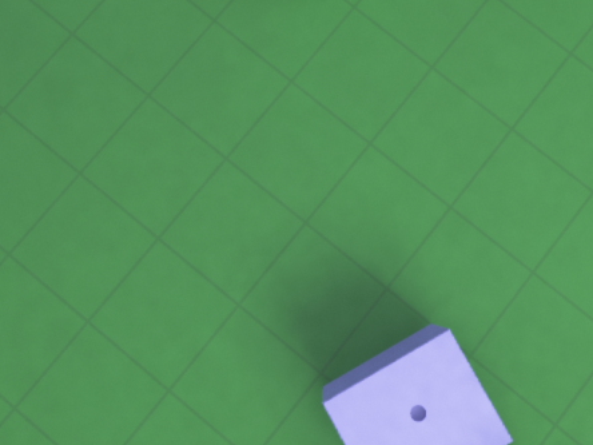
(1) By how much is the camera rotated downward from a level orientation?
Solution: 84 degrees
